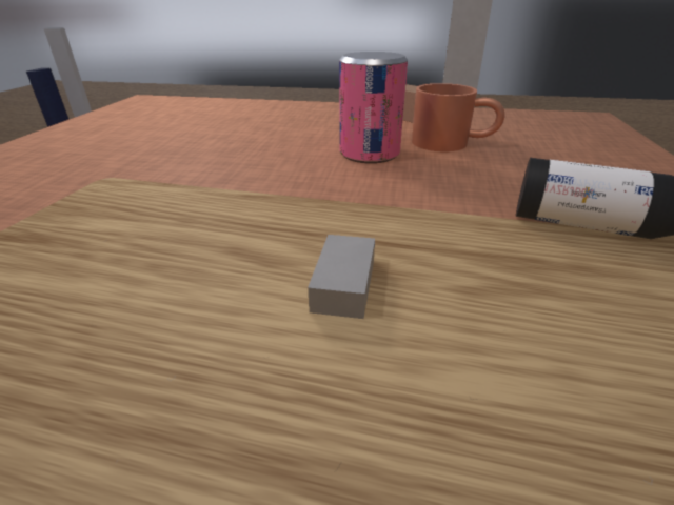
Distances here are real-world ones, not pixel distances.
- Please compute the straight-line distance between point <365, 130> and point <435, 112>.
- 9.7 cm
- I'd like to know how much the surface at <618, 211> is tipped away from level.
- 86°
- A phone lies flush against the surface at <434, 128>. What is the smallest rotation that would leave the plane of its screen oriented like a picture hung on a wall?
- 1°
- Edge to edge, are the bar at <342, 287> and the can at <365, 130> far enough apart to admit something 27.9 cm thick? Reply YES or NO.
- NO
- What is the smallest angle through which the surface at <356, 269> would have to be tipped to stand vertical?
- 90°
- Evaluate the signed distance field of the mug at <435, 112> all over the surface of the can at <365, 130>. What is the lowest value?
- 3.0 cm
